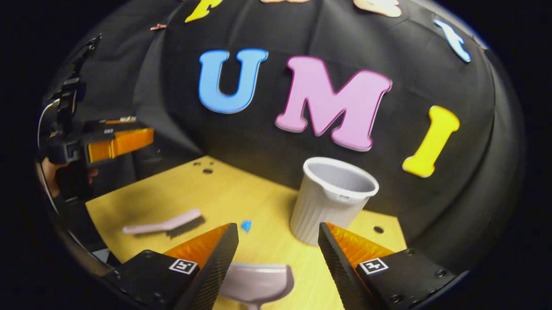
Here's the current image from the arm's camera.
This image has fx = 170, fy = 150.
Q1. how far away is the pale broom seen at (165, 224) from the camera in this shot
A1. About 310 millimeters

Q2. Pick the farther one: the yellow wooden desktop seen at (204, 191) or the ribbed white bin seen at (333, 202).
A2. The yellow wooden desktop

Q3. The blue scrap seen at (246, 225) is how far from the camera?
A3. About 445 millimeters

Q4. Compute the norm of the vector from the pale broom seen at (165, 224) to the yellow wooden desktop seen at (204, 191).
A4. About 269 millimeters

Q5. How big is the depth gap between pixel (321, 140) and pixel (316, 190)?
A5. About 210 millimeters

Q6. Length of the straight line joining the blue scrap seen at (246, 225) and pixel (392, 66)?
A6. About 724 millimeters

